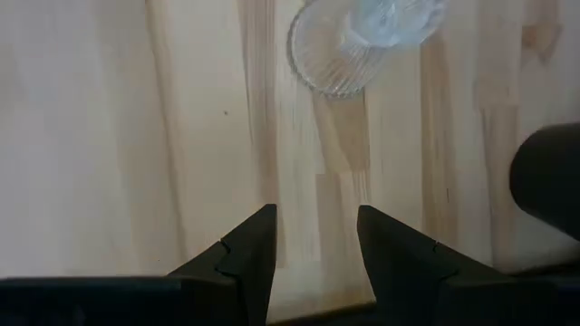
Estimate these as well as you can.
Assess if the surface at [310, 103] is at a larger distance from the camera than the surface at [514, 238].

No

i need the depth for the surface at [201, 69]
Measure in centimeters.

19.4

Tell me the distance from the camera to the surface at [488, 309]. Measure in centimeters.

4.6

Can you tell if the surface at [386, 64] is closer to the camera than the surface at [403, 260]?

No

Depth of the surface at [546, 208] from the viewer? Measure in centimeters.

22.3

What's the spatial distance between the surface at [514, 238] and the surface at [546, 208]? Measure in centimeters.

5.5

